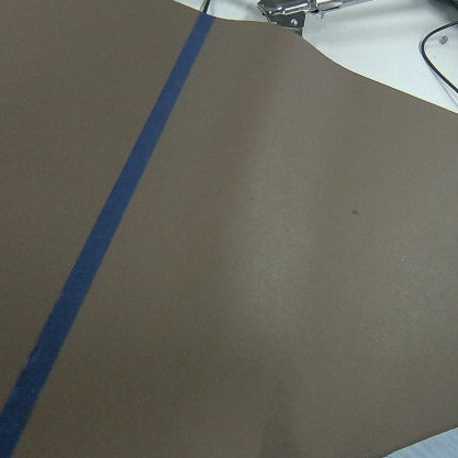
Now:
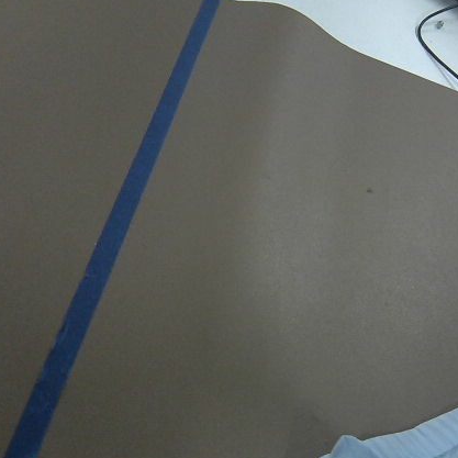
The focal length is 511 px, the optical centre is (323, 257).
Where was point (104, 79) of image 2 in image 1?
[93, 98]
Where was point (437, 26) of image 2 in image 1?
[441, 42]
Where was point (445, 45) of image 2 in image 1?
[449, 61]
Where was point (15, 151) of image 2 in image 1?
[0, 169]
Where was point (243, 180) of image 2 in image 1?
[226, 200]
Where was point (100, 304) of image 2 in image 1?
[74, 324]
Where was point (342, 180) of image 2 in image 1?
[327, 201]
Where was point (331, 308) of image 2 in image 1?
[308, 331]
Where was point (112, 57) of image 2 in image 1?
[102, 76]
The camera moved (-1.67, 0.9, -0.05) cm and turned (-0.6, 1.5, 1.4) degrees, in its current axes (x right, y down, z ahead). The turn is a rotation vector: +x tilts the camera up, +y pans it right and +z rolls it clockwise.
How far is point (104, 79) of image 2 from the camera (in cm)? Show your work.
Same point in image 1: (93, 98)
Lens distortion: small
Corrected for the turn = (93, 98) rotated by (0.6, -1.5, -1.4) degrees = (72, 96)
Shift in x = 72 - 104 = -32 px
Pixels from centre = 72 - 323 = -251 px
Depth = (focal length * move right - pixels from centre * move ahead) / shift = (511 * (-1.67) - (-251) * (-0.05)) / (-32) = (-853.37 - 12.55) / (-32) = -865.92 / (-32) = 27.1 cm
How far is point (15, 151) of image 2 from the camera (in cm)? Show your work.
Same point in image 1: (0, 169)
Lens distortion: small
Corrected for the turn = (0, 169) rotated by (0.6, -1.5, -1.4) degrees = (-22, 170)
Shift in x = -22 - 15 = -37 px
Pixels from centre = -22 - 323 = -345 px
Depth = (focal length * move right - pixels from centre * move ahead) / shift = (511 * (-1.67) - (-345) * (-0.05)) / (-37) = (-853.37 - 17.25) / (-37) = -870.62 / (-37) = 23.5 cm
